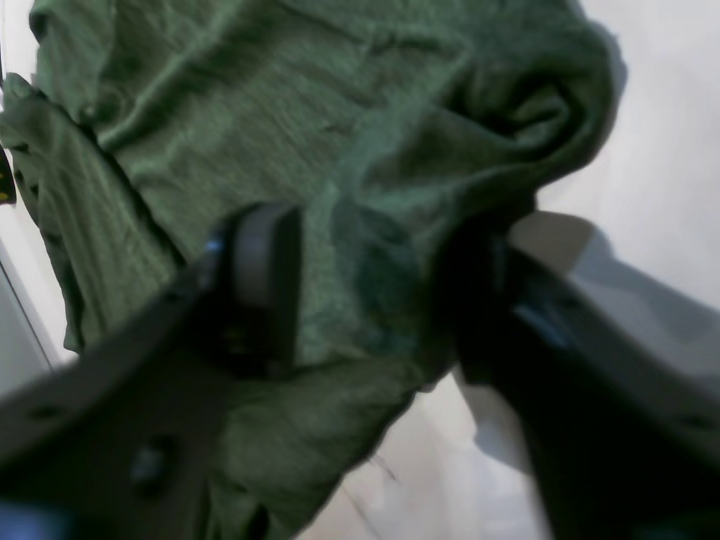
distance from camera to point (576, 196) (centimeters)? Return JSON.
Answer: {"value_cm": 8.8}
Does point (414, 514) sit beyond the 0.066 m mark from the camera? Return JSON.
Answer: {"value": true}
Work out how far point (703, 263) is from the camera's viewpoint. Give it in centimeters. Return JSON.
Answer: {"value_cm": 7.7}
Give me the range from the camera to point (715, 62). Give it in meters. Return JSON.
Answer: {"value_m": 0.069}
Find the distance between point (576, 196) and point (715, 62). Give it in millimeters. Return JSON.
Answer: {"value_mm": 31}
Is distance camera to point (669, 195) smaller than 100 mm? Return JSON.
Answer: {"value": true}
